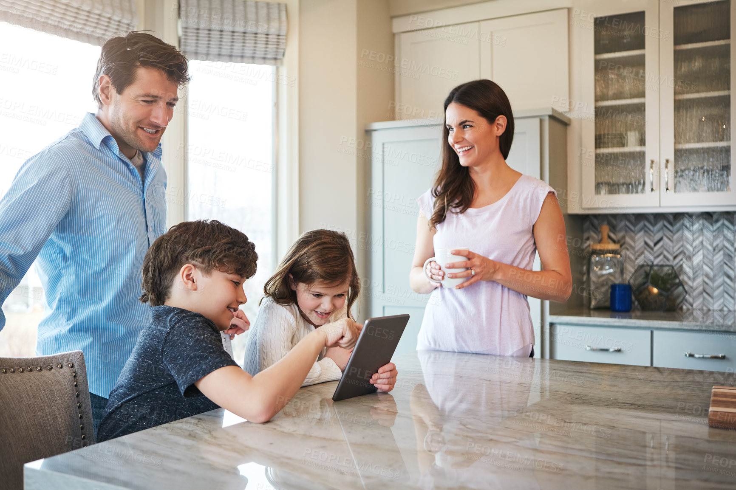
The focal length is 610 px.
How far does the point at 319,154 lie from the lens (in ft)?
10.7

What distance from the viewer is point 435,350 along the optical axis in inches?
68.2

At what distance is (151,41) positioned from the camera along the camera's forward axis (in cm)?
145

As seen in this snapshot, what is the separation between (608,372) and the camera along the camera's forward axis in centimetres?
139

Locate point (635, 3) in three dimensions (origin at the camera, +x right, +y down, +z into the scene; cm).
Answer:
(132, -120, 304)

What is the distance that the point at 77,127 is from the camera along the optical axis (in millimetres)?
1451

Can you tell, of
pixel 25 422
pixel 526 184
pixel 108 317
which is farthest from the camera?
pixel 526 184

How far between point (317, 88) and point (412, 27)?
72 centimetres

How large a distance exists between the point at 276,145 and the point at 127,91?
1.89m

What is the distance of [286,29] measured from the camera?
126 inches

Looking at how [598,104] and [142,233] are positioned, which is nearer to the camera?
[142,233]

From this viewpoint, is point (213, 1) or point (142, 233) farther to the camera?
point (213, 1)

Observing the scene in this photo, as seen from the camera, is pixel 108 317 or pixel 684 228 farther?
pixel 684 228

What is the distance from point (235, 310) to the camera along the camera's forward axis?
1.27m

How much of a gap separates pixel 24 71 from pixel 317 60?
4.59 feet

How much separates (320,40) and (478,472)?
113 inches

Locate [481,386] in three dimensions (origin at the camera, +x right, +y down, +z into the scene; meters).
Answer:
(0.23, 0.29, 1.24)

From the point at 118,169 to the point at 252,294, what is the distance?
182 cm

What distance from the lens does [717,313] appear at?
2.95 m

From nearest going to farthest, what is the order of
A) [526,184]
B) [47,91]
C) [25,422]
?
[25,422] < [526,184] < [47,91]

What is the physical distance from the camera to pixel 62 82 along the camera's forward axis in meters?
2.56

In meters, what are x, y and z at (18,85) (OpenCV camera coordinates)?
(-1.38, -0.63, 2.41)

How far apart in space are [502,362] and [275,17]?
2362 mm
